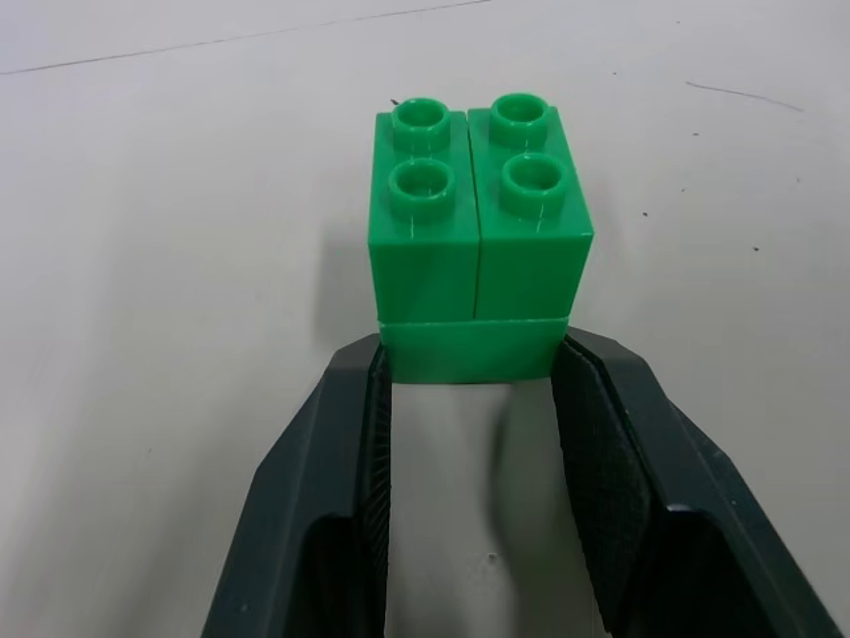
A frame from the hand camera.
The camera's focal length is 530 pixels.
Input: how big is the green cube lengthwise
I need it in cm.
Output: 4.9 centimetres.
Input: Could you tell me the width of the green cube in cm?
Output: About 3.2 centimetres across.
